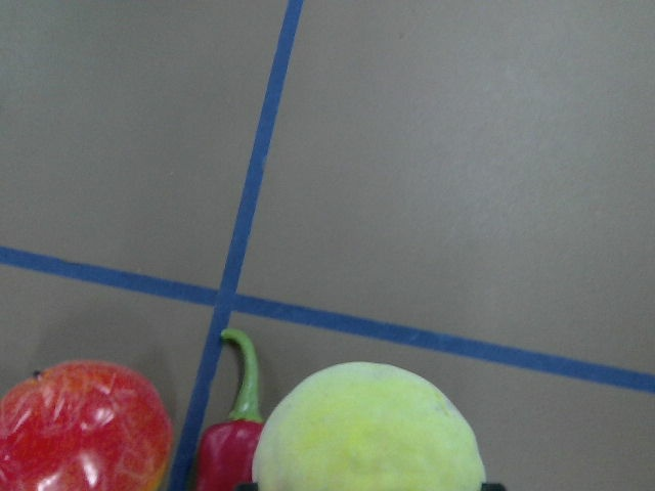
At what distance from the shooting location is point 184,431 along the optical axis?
253 millimetres

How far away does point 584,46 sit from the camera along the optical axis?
307 mm

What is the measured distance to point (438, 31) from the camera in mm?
311

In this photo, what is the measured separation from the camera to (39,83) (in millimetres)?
306

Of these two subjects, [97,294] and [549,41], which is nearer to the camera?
[97,294]

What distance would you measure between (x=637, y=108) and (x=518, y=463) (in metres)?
0.227

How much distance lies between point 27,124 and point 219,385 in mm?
206

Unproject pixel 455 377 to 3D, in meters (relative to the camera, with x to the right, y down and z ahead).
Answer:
(0.070, 0.074, 0.259)

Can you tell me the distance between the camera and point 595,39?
1.011 feet

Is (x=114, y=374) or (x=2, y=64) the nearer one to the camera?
(x=114, y=374)

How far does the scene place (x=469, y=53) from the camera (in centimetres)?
30.7

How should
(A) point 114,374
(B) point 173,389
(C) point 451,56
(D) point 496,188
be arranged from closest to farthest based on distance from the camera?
(A) point 114,374
(B) point 173,389
(D) point 496,188
(C) point 451,56

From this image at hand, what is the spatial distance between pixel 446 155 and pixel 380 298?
0.097m

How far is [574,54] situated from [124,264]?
12.27 inches

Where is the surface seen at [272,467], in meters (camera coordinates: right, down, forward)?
(-0.017, 0.071, 0.148)

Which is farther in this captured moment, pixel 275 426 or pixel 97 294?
pixel 97 294

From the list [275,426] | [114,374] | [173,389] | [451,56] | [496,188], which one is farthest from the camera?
[451,56]

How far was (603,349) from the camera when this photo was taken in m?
0.261

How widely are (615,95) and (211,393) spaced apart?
30.5 cm

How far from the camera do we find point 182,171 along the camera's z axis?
0.951ft

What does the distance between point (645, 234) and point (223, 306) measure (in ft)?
0.819

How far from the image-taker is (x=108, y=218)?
0.930 feet

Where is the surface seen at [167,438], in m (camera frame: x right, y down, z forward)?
(-0.072, 0.087, 0.212)
